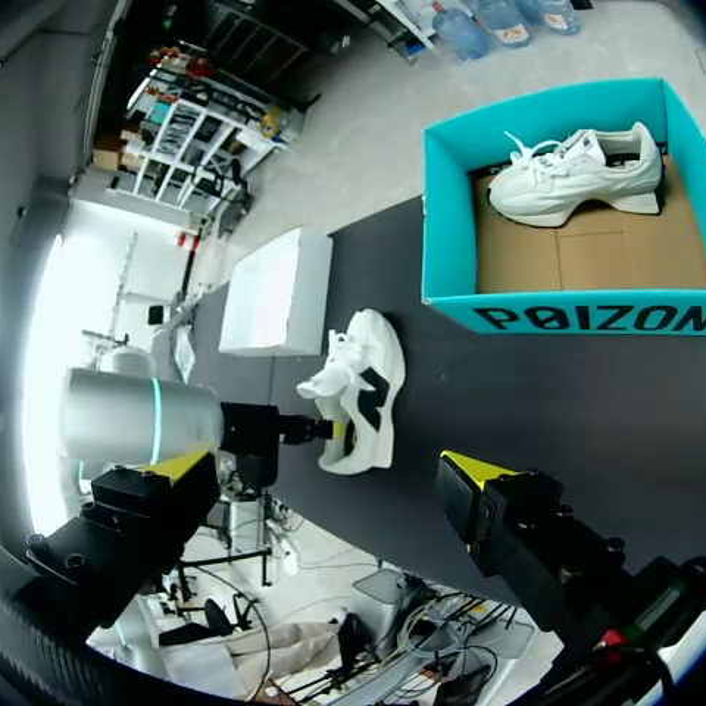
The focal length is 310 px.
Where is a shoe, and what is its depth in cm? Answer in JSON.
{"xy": [353, 390], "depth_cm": 48.9}
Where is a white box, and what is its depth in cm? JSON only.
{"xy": [275, 305], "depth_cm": 88.9}
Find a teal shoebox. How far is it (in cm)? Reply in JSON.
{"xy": [465, 143], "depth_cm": 37.4}
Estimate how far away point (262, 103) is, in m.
2.589
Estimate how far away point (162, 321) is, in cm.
305.1
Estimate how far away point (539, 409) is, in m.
0.343
